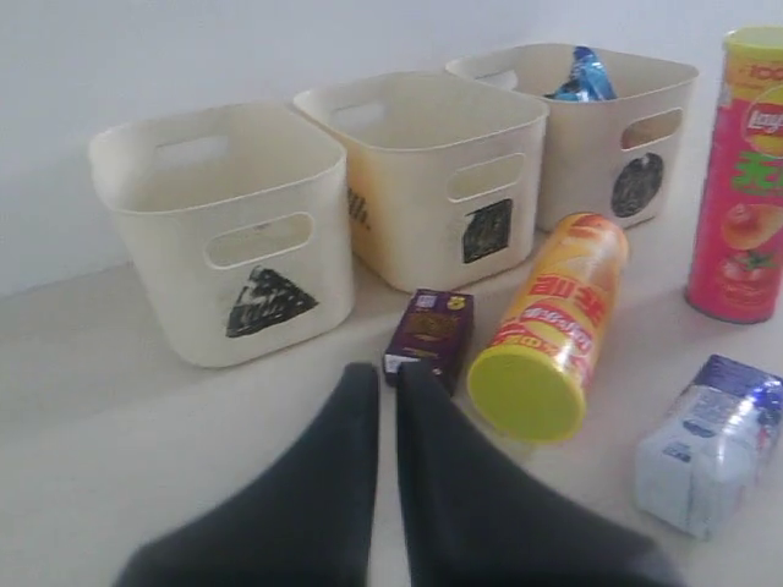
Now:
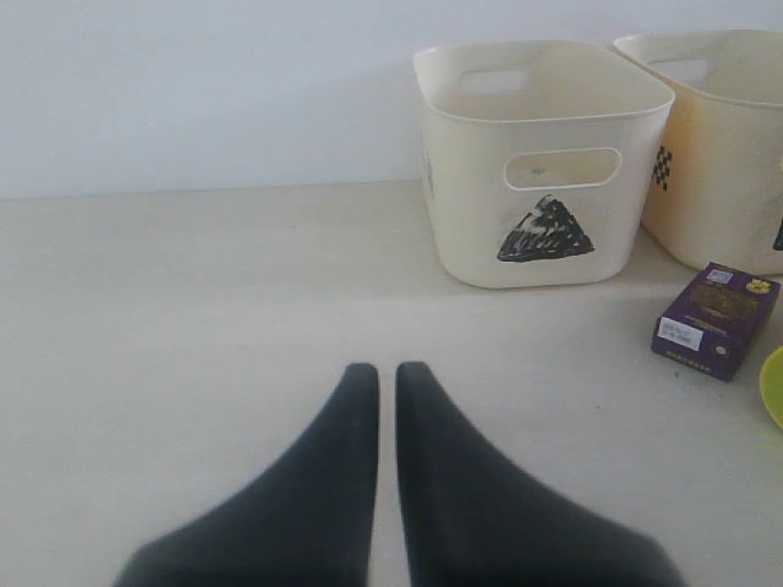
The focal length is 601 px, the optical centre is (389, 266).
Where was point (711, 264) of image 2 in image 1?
[418, 291]
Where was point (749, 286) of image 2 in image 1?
[449, 305]
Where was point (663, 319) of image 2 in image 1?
[387, 356]
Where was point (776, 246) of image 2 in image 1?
[465, 261]
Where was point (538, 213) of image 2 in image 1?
[254, 284]
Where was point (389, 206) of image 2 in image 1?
[111, 300]
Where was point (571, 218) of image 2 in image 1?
[287, 281]
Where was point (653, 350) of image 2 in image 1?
[388, 384]
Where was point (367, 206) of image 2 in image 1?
[84, 307]
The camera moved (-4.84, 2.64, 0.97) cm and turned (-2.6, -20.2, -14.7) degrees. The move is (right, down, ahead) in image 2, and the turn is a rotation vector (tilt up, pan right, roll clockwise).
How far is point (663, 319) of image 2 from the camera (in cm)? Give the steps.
Match in image 1: (387, 356)
Lens distortion: small
With the camera's turn undone = (387, 356) rotated by (2.6, 20.2, 14.7) degrees = (583, 357)
Parallax in x = 583 - 663 = -80 px
Pixels from centre = 583 - 389 = 194 px
Depth = (focal length × move right - pixels from centre × move ahead) / parallax = (601 × (-4.84) - 194 × 0.97) / (-80) = (-2908.84 - 188.18) / (-80) = -3097.02 / (-80) = 38.7 cm
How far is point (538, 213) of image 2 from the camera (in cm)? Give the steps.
Match in image 1: (254, 284)
Lens distortion: small
With the camera's turn undone = (254, 284) rotated by (2.6, 20.2, 14.7) degrees = (470, 249)
Parallax in x = 470 - 538 = -68 px
Pixels from centre = 470 - 389 = 81 px
Depth = (focal length × move right - pixels from centre × move ahead) / parallax = (601 × (-4.84) - 81 × 0.97) / (-68) = (-2908.84 - 78.57) / (-68) = -2987.41 / (-68) = 43.9 cm
